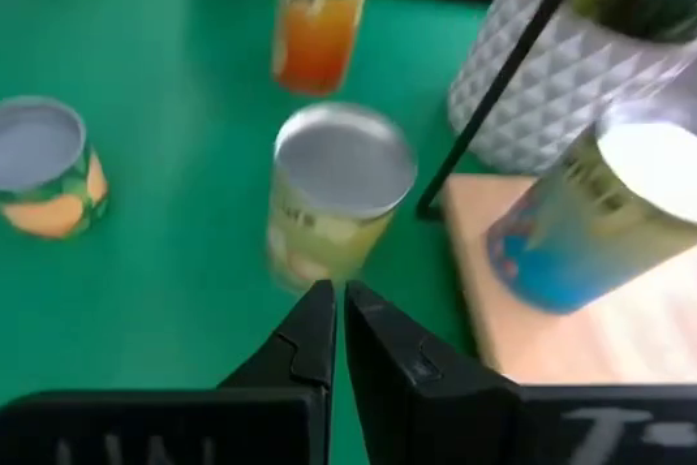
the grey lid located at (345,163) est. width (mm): 66
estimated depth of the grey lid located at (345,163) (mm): 204
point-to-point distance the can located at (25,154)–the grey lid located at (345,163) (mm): 176
